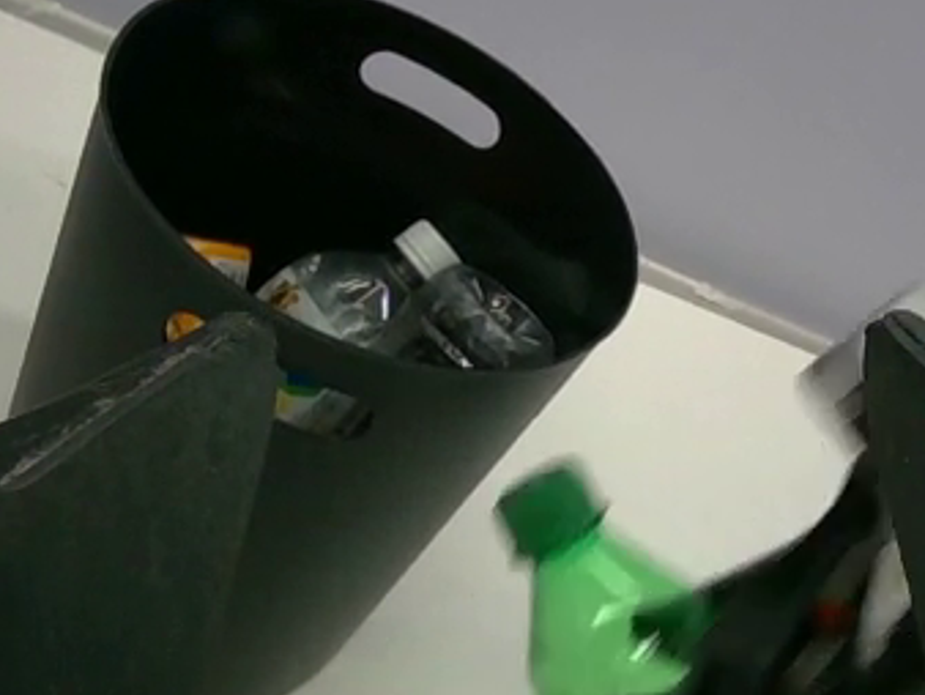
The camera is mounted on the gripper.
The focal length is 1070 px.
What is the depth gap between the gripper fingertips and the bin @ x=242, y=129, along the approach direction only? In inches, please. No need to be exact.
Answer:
9
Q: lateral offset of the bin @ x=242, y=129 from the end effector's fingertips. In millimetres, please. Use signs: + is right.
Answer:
-146
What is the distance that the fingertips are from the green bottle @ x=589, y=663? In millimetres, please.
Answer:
203
